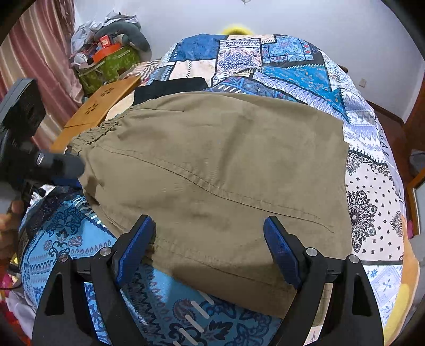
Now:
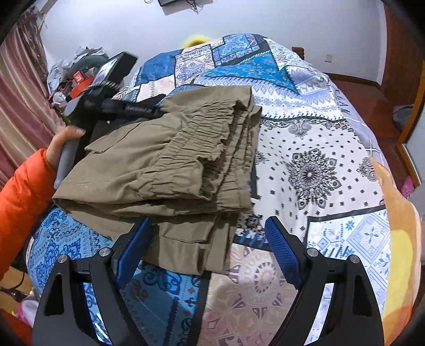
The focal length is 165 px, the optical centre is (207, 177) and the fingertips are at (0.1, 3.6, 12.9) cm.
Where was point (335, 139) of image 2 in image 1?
[378, 184]
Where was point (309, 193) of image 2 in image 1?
[351, 237]
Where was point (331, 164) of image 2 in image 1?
[372, 210]
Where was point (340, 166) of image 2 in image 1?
[379, 215]
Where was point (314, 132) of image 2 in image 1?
[361, 171]
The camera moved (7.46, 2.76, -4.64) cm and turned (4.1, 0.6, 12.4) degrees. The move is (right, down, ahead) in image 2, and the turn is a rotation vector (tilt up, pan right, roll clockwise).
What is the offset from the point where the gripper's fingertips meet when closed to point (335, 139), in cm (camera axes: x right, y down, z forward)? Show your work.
In image 1: (378, 184)
Lens distortion: too large to triangulate
Depth by eye ≈ 22.1 cm
Right of the camera ≈ 22.5 cm
Down from the camera ≈ -6.7 cm
Offset = (right, down, depth) - fingertips = (22.5, -6.7, 22.1) - (0.1, 3.6, 12.9) = (22.4, -10.3, 9.2) cm
If I closed now, would that point be between the fingertips? no
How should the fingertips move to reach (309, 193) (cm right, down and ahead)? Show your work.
In image 1: (351, 237)
Lens distortion: too large to triangulate
Depth by eye ≈ 20.1 cm
Right of the camera ≈ 14.4 cm
Down from the camera ≈ 2.4 cm
Offset = (right, down, depth) - fingertips = (14.4, 2.4, 20.1) - (0.1, 3.6, 12.9) = (14.3, -1.2, 7.2) cm
If I closed now, would that point be between the fingertips? no
